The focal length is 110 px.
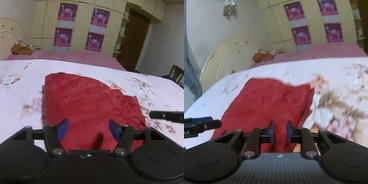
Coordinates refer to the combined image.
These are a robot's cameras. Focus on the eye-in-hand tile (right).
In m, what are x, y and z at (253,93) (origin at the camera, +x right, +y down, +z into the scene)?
(-0.065, 0.005, 0.296)

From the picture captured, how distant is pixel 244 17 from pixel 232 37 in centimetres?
66.0

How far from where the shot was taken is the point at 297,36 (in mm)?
2153

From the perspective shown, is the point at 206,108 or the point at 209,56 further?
the point at 209,56

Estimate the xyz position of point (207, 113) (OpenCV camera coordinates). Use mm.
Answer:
(-356, 106, 454)

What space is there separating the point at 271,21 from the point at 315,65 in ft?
7.48

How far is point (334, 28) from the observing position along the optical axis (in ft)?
5.58

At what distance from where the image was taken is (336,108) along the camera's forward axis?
24.0cm

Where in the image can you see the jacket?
[273,101]

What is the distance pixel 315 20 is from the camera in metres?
1.76

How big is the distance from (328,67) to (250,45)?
1673mm

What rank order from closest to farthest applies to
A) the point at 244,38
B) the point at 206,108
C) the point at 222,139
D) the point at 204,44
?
the point at 222,139 < the point at 206,108 < the point at 204,44 < the point at 244,38

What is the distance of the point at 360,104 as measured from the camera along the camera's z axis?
214 mm

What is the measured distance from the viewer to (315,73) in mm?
414

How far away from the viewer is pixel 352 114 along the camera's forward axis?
204 mm

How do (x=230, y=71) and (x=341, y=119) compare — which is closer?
(x=341, y=119)

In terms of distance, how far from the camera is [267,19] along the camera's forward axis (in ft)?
6.91

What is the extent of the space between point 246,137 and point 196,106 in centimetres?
76.7
